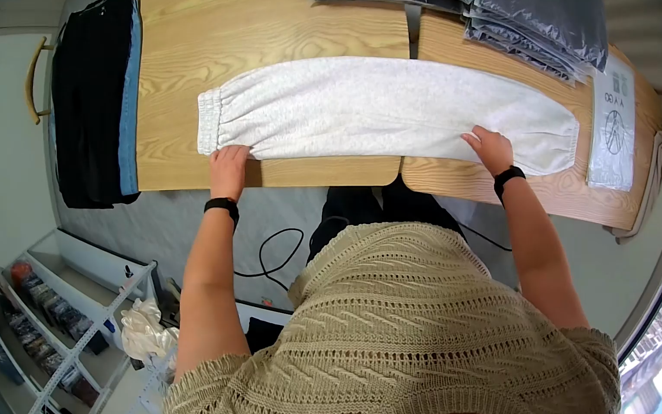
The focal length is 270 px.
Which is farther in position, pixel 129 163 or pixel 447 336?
pixel 129 163

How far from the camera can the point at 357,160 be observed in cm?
53.7

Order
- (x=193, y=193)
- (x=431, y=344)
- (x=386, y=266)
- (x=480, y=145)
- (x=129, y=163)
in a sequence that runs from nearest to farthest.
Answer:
(x=431, y=344) < (x=386, y=266) < (x=480, y=145) < (x=129, y=163) < (x=193, y=193)

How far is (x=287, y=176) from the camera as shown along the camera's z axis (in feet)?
1.841

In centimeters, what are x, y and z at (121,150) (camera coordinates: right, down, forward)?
(-57.6, -15.2, 55.1)

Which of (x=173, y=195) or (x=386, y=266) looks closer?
(x=386, y=266)

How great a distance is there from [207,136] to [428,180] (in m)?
0.461

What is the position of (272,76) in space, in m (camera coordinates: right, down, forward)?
(-0.109, -0.245, 0.449)

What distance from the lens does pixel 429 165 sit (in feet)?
1.696

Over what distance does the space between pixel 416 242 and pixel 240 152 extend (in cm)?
35.0

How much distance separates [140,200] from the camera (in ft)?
4.849

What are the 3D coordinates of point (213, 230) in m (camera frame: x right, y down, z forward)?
(-0.186, 0.038, 0.394)

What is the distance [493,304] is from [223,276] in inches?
13.16

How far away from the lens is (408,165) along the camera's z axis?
0.525m

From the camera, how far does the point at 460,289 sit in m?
0.219

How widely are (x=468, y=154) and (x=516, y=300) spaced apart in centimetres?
36.4

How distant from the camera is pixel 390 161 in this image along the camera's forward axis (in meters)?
0.533

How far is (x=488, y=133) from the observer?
433mm

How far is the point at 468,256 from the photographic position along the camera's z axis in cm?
37.4

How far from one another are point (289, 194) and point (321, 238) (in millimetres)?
814

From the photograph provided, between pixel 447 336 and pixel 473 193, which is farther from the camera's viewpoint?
pixel 473 193

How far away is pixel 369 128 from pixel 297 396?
0.434 meters

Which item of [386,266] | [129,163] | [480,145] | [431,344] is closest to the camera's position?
[431,344]
